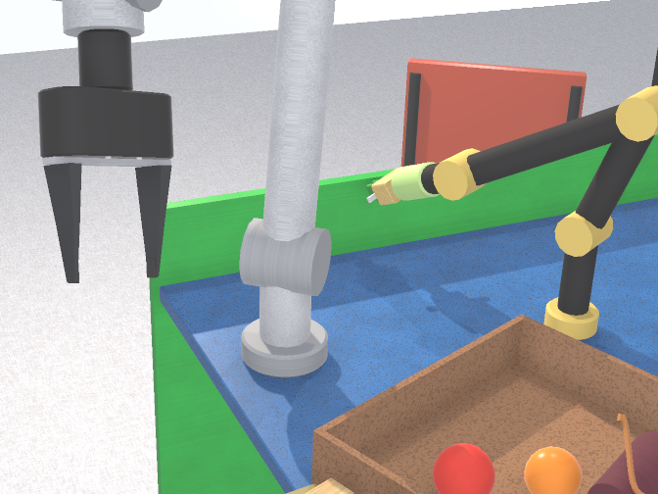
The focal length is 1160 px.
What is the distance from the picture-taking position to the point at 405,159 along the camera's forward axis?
2.836m

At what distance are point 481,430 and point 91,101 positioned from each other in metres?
0.713

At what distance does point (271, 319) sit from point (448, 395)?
25.7 cm

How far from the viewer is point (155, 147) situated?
1.040 m

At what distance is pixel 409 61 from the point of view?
273.8 centimetres

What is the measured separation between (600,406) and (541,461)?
9.48 inches

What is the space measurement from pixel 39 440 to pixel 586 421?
5.438ft

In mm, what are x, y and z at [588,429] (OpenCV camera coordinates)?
(332, 233, 1473)

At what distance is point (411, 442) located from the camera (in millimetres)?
1438

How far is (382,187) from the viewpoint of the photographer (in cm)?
177.8

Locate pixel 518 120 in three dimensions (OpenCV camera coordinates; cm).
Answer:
(45.3, -30.3, 275.9)

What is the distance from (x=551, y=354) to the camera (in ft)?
5.114

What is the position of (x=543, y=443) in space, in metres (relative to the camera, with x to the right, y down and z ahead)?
(0.269, 0.246, 1.444)

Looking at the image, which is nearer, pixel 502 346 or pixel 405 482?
pixel 405 482

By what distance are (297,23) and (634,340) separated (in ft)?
2.240

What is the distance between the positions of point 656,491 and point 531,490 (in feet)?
0.468

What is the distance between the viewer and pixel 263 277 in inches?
59.86

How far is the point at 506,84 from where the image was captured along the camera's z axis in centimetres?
272.5

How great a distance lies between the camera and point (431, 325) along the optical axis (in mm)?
1702
